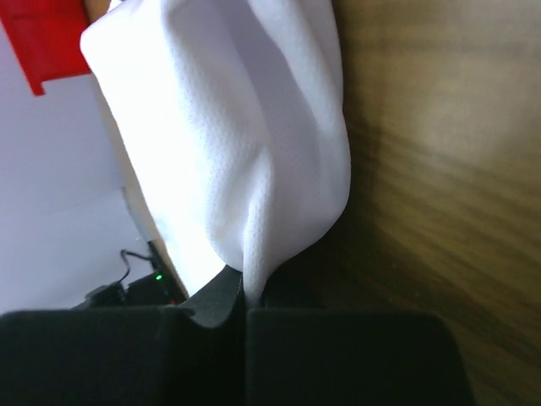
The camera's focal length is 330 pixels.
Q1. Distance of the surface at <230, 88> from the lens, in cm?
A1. About 8.4 centimetres.

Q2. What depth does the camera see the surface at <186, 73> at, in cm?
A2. About 8.0 centimetres.

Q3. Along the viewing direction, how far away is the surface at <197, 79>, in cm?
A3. About 8.1 centimetres.

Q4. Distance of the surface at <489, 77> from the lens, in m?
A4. About 0.058 metres.

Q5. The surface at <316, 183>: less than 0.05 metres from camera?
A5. No.

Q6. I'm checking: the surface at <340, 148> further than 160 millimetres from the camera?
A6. No.

